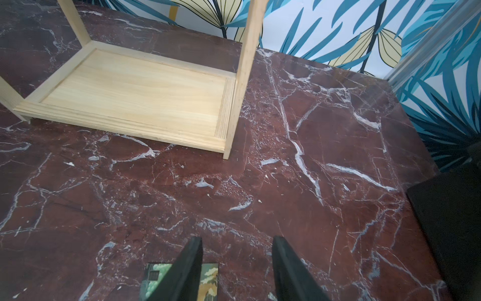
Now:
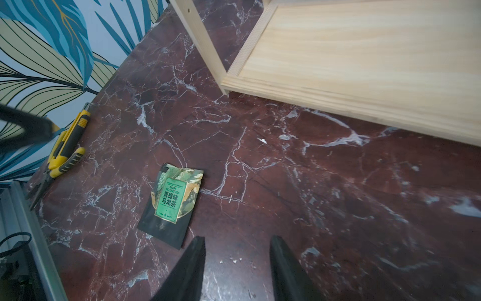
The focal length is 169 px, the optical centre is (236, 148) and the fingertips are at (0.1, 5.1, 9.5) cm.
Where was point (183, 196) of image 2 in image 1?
out of view
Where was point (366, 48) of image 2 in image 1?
[157, 93]
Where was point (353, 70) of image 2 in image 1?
[148, 106]
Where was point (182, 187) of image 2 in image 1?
out of view
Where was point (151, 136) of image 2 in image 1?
out of view
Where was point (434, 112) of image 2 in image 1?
[185, 133]
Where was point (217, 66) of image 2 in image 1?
[4, 90]
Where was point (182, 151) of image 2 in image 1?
out of view
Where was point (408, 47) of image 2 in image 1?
[180, 96]
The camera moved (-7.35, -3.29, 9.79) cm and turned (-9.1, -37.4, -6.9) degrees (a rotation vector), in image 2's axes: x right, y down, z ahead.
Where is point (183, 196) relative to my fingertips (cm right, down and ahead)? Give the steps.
Same point in image 1: out of view, so can't triangulate
Depth ≈ 22.3 cm
Right of the camera ≈ -7.0 cm
Down from the camera ≈ 6.0 cm
Offset = (right, down, depth) − fingertips = (-7.0, 6.0, 22.3) − (0.1, 5.1, 9.5) = (-7.1, 0.9, 12.8) cm
Would closing now pinch that exact spot? no
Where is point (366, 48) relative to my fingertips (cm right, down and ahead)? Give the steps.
Same point in image 1: (157, 93)
Lens distortion: small
With the camera's turn undone = (157, 93) rotated by (9.1, 37.4, 6.9) degrees = (281, 63)
Disparity in x = 281 − 366 = -85 px
Pixels from centre = 281 − 236 = 45 px
Depth = (focal length × move right − pixels from centre × move ahead) ÷ disparity = (169 × (-7.35) − 45 × 9.79) ÷ (-85) = (-1242.15 − 440.55) ÷ (-85) = -1682.7 ÷ (-85) = 19.8 cm
Right of the camera ≈ 15.3 cm
Down from the camera ≈ -11.0 cm
Offset = (right, down, depth) − fingertips = (15.3, -11.0, 19.8) − (0.1, 5.1, 9.5) = (15.2, -16.1, 10.3) cm
Would closing now pinch that exact spot? no
